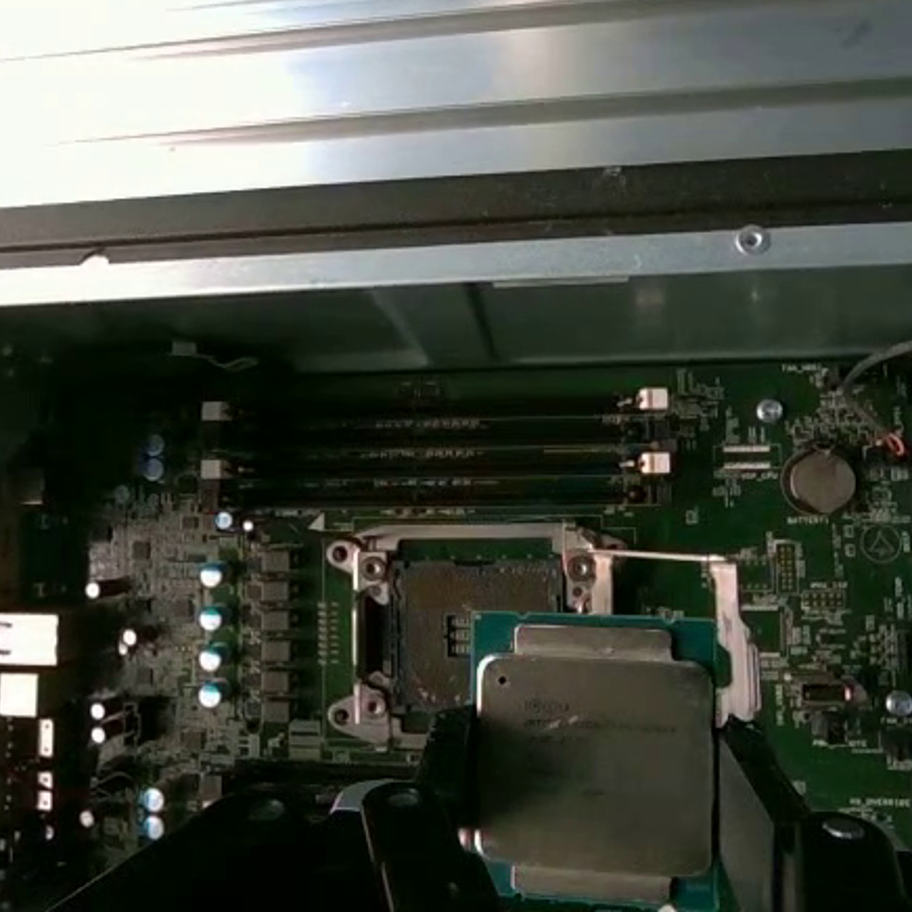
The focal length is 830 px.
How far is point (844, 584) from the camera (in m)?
0.265
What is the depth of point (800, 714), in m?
0.264
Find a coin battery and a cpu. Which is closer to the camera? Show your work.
Coin battery: pixel (821, 477), depth ≈ 26.4 cm
Cpu: pixel (599, 762), depth ≈ 14.6 cm
Comparison: 14.6 < 26.4
Closer: cpu
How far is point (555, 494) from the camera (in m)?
0.279
